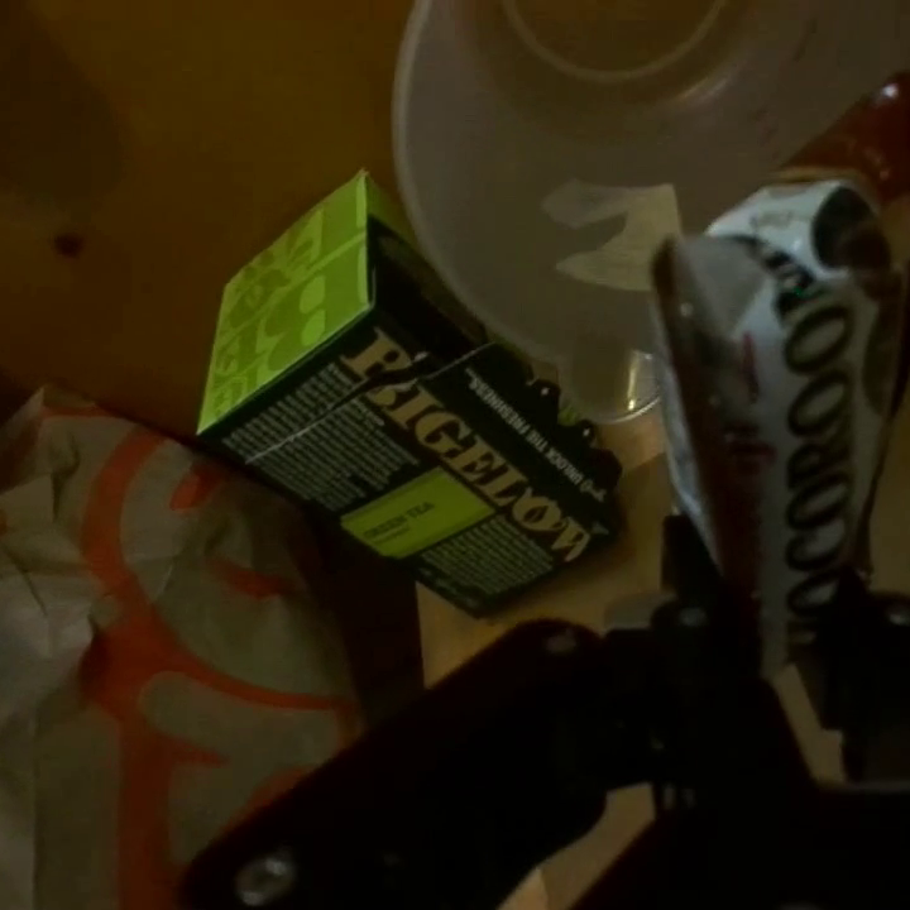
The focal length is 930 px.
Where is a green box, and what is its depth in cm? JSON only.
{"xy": [393, 421], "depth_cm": 27.5}
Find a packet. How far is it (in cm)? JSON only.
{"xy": [793, 292], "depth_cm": 9.3}
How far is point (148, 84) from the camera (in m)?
0.286
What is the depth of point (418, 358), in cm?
26.9
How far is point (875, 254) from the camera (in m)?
0.094
